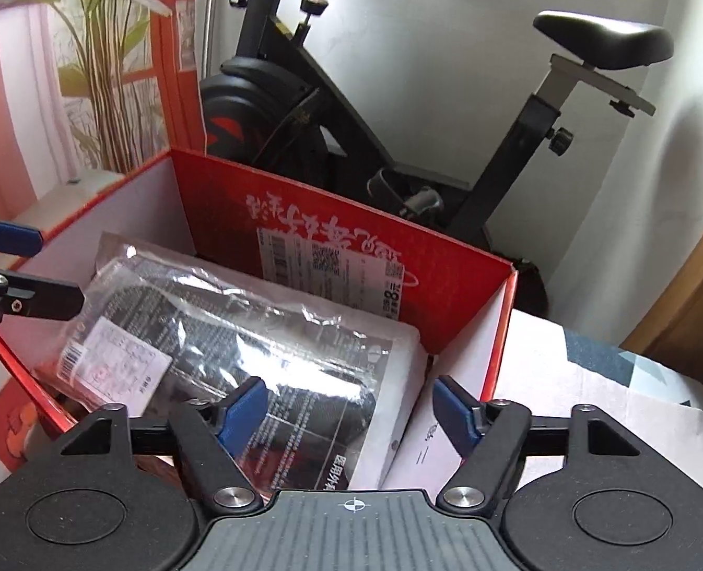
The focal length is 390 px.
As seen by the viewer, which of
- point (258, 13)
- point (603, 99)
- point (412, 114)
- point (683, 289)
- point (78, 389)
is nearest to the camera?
point (78, 389)

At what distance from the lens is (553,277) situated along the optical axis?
3.523 ft

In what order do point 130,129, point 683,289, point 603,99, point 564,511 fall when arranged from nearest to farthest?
point 564,511, point 683,289, point 130,129, point 603,99

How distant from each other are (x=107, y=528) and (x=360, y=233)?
9.93 inches

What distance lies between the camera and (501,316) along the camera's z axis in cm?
22.0

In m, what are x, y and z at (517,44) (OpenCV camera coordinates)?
(0.388, -0.566, 0.725)

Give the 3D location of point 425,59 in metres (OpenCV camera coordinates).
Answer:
(0.185, -0.564, 0.844)

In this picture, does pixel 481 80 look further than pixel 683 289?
Yes

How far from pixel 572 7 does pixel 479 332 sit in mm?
860

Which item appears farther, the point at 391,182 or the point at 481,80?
the point at 481,80

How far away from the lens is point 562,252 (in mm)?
1027

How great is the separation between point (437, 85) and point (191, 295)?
0.861m

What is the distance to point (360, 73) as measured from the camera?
3.071 ft

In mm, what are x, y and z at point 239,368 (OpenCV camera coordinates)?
(-72, 53, 241)

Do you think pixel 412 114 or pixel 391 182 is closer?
pixel 391 182

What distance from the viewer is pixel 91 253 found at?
10.15 inches

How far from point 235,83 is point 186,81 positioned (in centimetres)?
15.1

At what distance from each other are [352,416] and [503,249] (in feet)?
3.307

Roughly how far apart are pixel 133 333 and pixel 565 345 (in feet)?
1.330

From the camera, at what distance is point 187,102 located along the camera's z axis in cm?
66.0

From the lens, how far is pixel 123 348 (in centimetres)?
23.2

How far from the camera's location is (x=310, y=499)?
6.1cm

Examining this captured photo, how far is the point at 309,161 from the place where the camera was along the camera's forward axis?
0.823 metres
